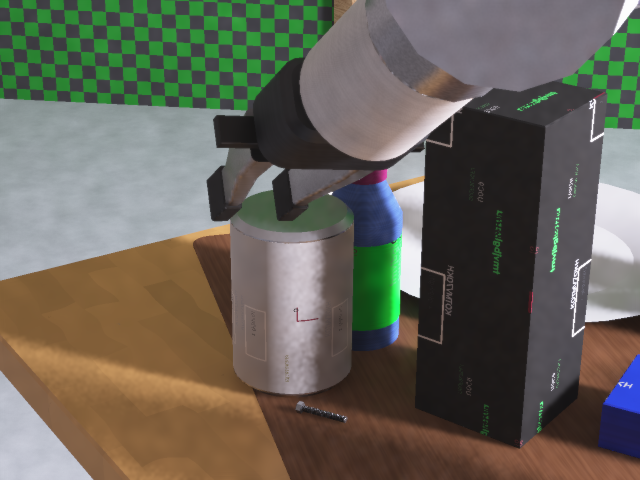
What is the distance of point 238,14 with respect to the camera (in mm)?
3552

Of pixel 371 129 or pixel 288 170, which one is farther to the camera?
pixel 288 170

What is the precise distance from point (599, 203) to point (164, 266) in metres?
0.347

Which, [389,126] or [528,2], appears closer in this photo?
[528,2]

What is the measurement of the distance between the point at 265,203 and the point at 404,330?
5.85 inches

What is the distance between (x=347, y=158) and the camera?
0.610m

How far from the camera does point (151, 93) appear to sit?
3.674m

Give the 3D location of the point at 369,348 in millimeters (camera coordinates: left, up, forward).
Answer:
(-32, -70, 883)

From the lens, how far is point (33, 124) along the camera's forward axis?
3550mm

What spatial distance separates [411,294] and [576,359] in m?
0.148

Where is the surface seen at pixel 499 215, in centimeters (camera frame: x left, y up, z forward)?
(-9.6, 1.3, 73.5)

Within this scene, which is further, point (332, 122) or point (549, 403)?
point (549, 403)

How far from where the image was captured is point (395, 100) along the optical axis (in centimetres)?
53.6

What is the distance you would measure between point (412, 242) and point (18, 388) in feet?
1.016

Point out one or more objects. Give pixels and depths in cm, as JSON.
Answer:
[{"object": "box", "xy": [508, 258], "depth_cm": 74.1}]

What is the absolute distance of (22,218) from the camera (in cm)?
300.5

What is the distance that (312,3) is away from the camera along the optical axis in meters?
3.515

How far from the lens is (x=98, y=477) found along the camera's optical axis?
2.595ft
